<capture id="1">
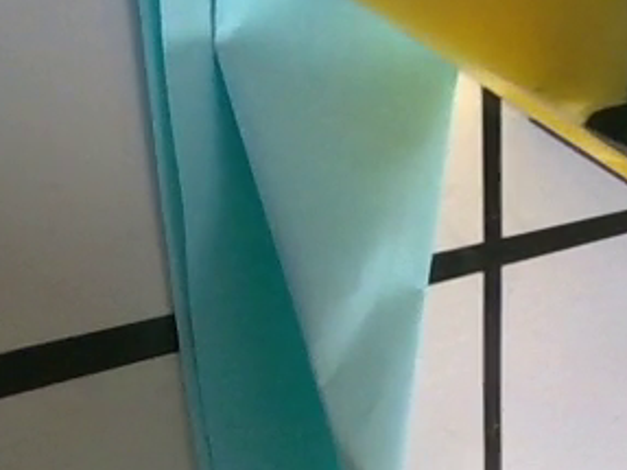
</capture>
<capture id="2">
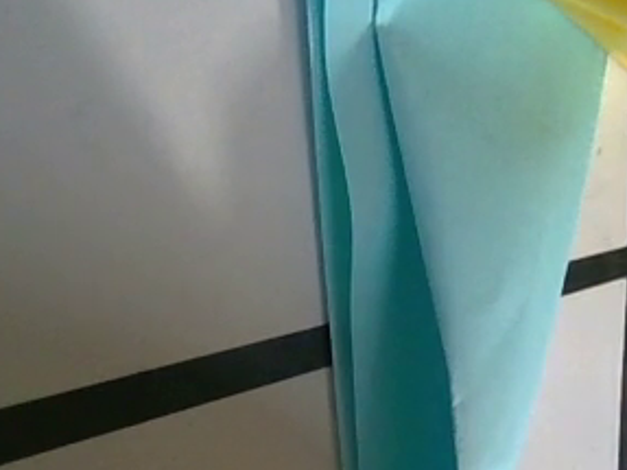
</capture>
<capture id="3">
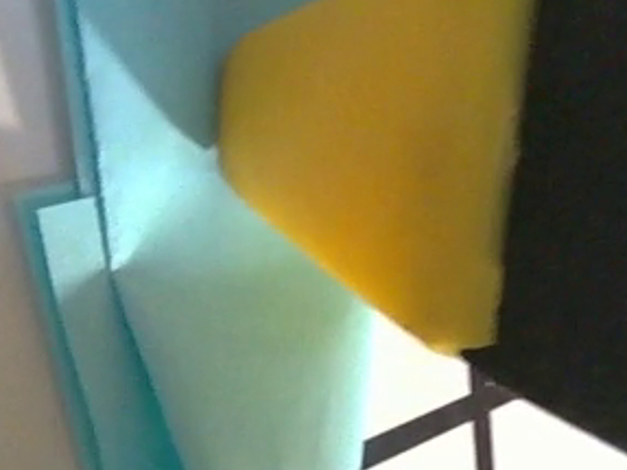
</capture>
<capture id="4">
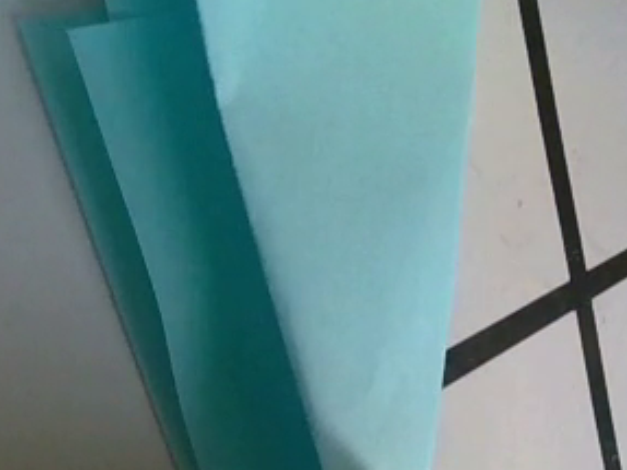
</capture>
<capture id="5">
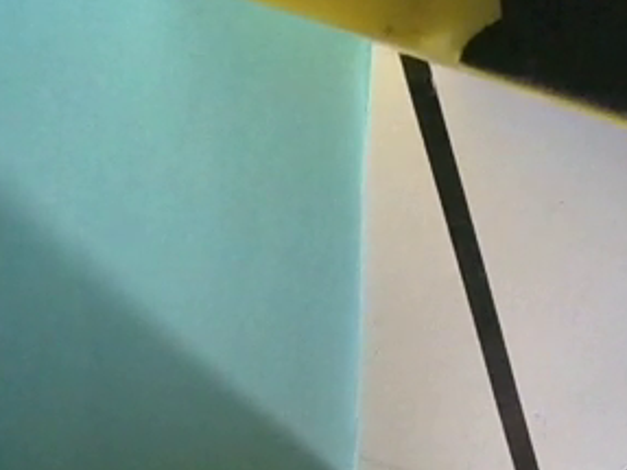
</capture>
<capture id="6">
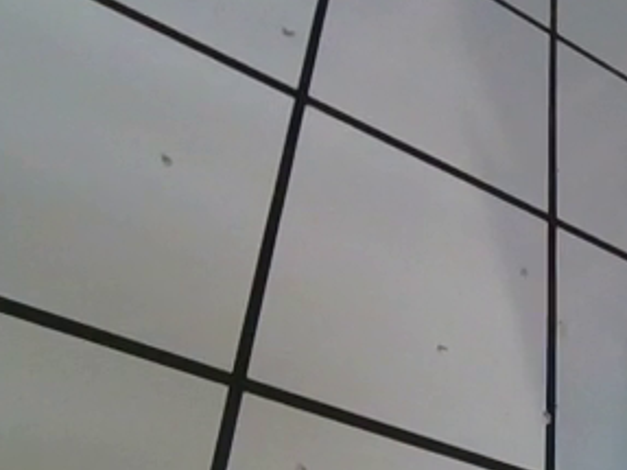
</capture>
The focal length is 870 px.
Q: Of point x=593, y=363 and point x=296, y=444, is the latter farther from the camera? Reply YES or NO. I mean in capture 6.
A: NO
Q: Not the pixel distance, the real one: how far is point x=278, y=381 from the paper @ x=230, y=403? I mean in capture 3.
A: around 0.7 centimeters
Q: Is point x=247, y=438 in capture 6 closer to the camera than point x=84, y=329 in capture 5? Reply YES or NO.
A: NO
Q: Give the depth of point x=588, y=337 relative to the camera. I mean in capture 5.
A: around 11.1 centimeters
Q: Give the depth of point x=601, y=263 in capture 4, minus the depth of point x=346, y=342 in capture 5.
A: 2.7 centimeters
